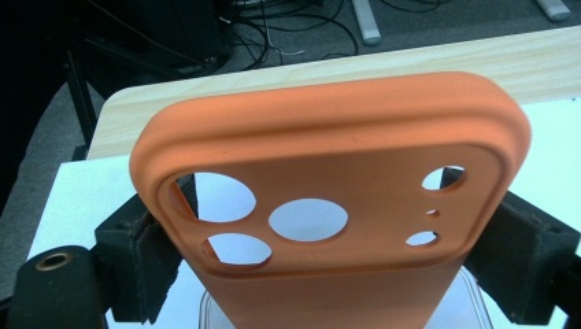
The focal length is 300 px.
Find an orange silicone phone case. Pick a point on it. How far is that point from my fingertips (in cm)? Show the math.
Where the fingertips would meet: pixel (315, 184), depth ≈ 11.4 cm
Orange silicone phone case: pixel (341, 143), depth ≈ 5.0 cm
Ahead = object depth - fingertip depth = 5.0 - 11.4 = -6.4 cm
Right of the fingertips ≈ -0.1 cm
Down from the fingertips ≈ -1.1 cm
Distance = sqrt(ahead^2 + right^2 + down^2) = sqrt((-6.4)^2 + (-0.1)^2 + (-1.1)^2) = 6.5 cm
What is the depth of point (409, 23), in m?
1.299
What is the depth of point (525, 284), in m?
0.065
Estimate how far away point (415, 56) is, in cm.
28.4
